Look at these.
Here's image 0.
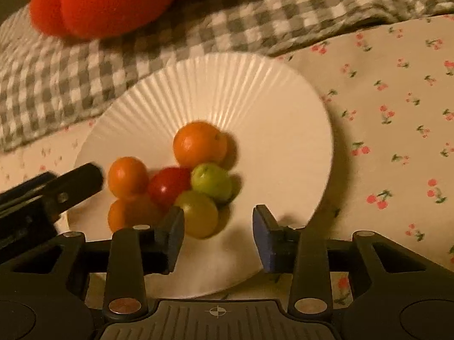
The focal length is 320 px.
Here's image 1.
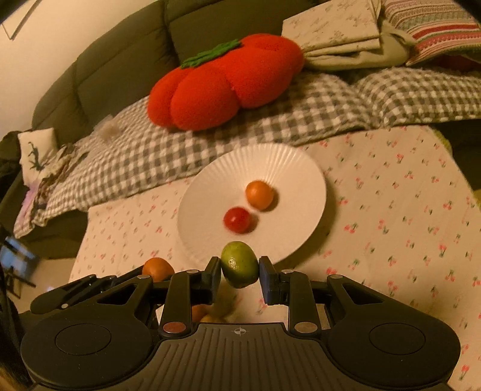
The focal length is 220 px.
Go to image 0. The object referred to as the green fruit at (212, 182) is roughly 1.3 inches long.
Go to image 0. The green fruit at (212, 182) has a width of 0.8 inches.
